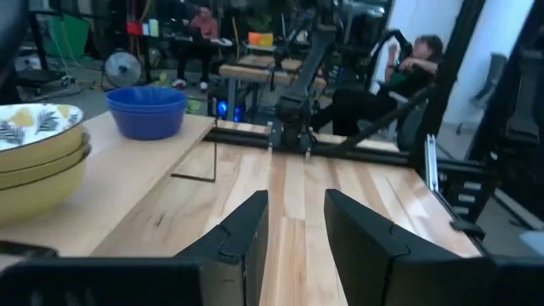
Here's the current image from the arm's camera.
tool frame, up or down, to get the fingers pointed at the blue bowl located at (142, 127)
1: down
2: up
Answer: 1
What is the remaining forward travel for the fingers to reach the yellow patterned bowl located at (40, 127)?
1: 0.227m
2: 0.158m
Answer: 2
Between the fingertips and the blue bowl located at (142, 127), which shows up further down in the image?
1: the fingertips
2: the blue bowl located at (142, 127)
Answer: 1
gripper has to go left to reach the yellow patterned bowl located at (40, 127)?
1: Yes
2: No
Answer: 1
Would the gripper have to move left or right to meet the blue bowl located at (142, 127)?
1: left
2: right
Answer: 1
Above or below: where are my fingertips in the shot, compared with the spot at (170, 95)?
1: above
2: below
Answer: 2
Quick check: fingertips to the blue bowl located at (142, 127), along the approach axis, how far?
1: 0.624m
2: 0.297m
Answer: 2
